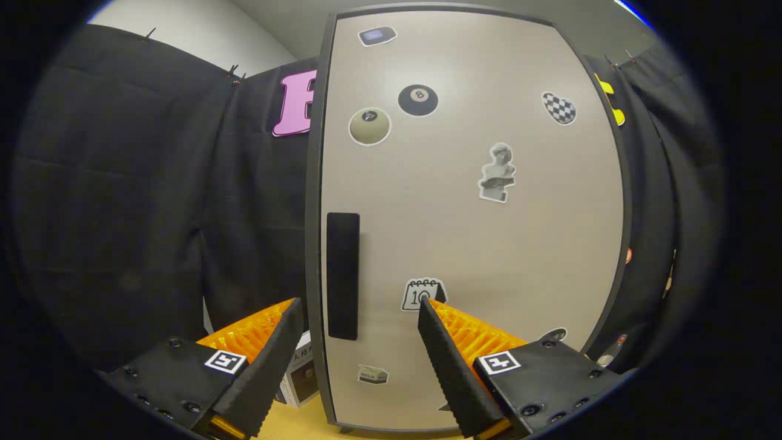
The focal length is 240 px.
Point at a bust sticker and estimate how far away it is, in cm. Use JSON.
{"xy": [497, 173], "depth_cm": 20.8}
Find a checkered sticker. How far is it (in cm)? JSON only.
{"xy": [558, 108], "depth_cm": 18.7}
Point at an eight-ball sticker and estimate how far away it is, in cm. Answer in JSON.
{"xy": [417, 100], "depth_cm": 23.0}
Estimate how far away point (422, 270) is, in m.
0.224
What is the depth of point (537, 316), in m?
0.190
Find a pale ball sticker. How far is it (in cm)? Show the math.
Pixel: (370, 126)
Endpoints: (348, 127), (391, 127)
Size in pixels = 391 - 348 = 43 px
Real size ~ 4.5 cm
Distance = focal length * real size / size in pixels = 240 * 4.5 / 43 = 25.1 cm
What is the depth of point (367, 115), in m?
0.242
